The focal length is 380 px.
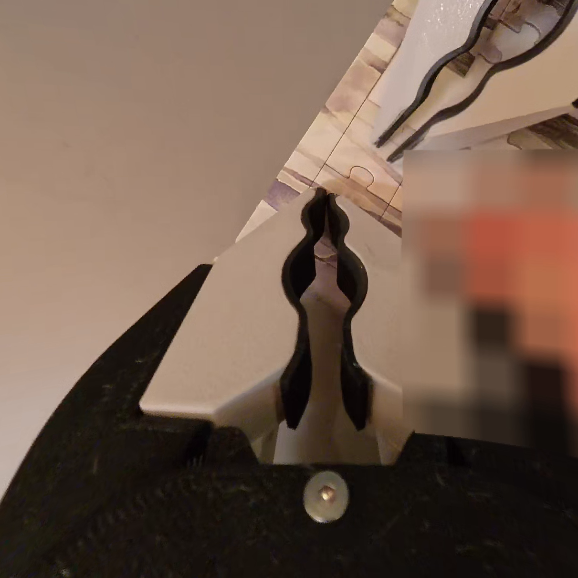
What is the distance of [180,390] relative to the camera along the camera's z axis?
0.074 m

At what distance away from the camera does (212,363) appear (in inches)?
3.05

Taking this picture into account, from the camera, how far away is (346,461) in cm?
15.6

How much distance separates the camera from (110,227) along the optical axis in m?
0.151

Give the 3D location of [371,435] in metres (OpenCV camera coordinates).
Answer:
(0.033, 0.054, 0.155)

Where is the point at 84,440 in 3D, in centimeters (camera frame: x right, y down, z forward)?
(-3.1, 2.2, 6.8)

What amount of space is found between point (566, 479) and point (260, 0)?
0.183 meters

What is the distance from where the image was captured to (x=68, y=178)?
15.0 centimetres

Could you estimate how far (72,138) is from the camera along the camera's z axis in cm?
14.9

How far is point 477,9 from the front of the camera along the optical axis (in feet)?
0.318

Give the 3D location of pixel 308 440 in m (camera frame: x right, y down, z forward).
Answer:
(0.009, 0.055, 0.155)

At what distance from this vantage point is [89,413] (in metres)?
0.072

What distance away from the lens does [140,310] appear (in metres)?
0.153

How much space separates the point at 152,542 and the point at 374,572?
1.04 inches
